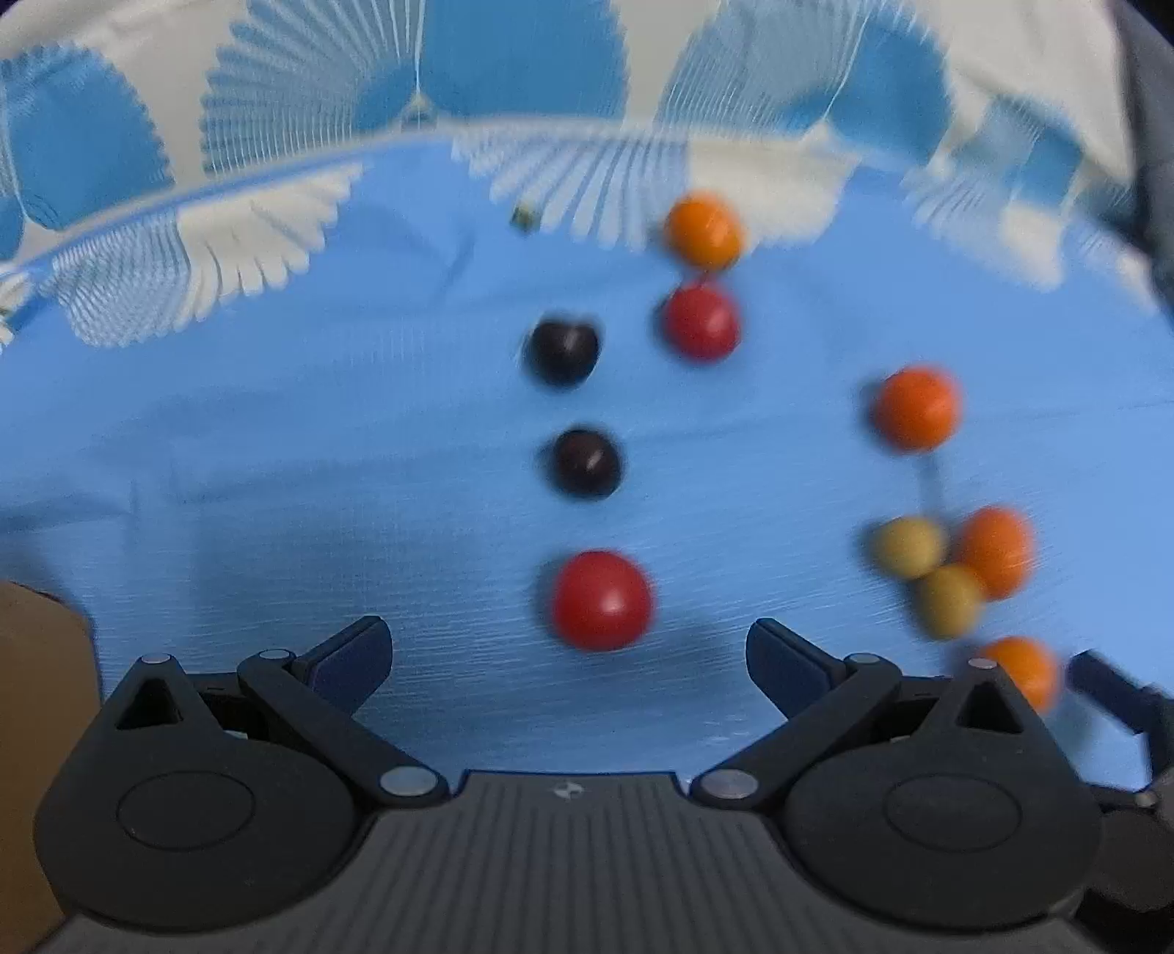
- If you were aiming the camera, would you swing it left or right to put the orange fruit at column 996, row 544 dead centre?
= right
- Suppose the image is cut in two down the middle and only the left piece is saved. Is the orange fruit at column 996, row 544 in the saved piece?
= no
